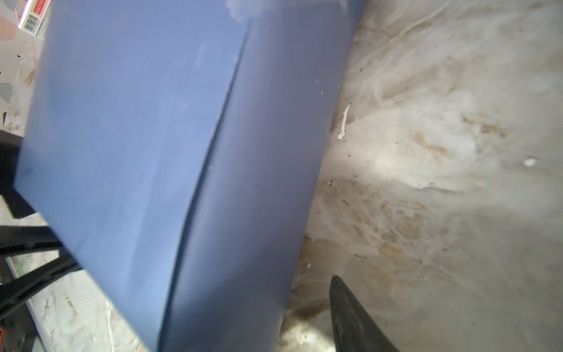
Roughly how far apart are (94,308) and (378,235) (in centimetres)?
27.2

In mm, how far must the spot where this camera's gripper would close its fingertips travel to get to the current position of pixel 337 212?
47

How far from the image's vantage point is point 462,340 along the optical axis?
81 millimetres

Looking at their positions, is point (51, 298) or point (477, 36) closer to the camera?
point (477, 36)

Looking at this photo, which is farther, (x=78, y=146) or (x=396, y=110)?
(x=396, y=110)

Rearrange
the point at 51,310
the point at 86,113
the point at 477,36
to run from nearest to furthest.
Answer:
the point at 86,113 < the point at 477,36 < the point at 51,310

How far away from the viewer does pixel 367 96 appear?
0.105 meters

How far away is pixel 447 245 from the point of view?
0.282ft

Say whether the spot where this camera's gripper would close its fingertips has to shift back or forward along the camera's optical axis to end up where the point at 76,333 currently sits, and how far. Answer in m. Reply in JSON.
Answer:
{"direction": "forward", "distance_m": 0.114}

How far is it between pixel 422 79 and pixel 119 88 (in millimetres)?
125

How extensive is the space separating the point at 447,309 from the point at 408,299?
14mm

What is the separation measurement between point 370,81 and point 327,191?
59 millimetres

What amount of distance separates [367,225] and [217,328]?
0.078m

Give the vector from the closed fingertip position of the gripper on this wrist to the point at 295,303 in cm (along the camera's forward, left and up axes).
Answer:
(1.7, -1.1, -1.8)

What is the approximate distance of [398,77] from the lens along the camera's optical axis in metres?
0.100

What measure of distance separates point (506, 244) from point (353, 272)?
0.060m

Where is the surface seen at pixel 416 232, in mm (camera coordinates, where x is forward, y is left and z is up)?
(91, -64, -25)

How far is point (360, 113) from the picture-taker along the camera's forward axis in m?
0.106

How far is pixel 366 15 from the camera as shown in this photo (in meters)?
0.109

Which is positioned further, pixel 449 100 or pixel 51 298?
pixel 51 298

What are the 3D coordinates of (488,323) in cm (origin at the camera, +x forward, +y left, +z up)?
(7.8, -8.4, -5.6)

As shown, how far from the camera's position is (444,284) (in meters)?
0.085

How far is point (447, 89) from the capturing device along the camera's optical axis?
91mm

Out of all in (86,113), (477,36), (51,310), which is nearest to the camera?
(86,113)

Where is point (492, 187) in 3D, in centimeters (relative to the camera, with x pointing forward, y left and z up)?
(8.2, -8.9, -0.5)

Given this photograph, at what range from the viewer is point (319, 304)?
0.106 metres

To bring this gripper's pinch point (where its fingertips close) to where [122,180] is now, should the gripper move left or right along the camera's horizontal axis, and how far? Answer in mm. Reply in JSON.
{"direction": "left", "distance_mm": 44}
